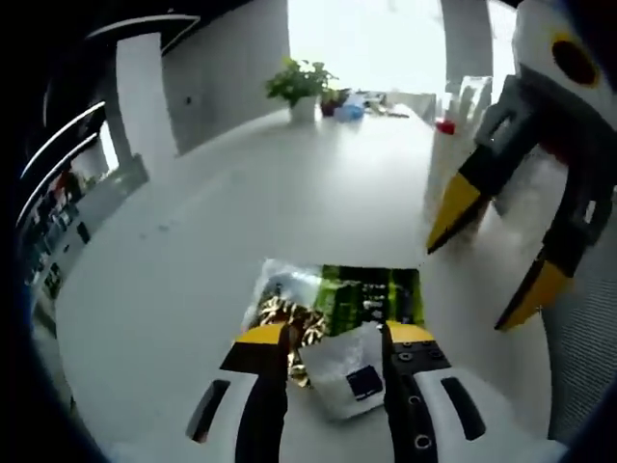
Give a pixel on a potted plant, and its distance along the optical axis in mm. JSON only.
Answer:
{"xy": [301, 85], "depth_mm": 756}

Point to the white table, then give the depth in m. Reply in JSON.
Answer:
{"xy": [241, 211], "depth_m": 0.300}

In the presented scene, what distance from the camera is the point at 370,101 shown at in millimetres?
1027

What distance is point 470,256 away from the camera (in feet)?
0.640

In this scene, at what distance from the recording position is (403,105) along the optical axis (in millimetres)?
1316

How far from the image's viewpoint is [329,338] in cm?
14.6

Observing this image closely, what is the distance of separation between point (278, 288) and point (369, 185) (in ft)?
0.727

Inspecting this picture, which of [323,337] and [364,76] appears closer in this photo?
[323,337]

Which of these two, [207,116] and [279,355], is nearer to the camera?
[279,355]

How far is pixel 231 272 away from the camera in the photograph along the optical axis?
210 mm

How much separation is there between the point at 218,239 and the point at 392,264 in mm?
226

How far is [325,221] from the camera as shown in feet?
0.857

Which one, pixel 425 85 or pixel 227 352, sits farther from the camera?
pixel 425 85

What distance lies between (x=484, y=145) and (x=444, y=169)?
10.8cm

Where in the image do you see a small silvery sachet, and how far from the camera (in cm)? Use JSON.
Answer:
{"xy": [345, 374], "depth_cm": 12.3}

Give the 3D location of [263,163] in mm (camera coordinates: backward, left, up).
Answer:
(-454, 158, 178)

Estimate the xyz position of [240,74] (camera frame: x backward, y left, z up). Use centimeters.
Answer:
(-171.0, 106.9, 196.2)

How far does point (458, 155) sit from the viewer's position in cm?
15.3

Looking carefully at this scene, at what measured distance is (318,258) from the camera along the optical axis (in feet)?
0.703

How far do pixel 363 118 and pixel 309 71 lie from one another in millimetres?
356
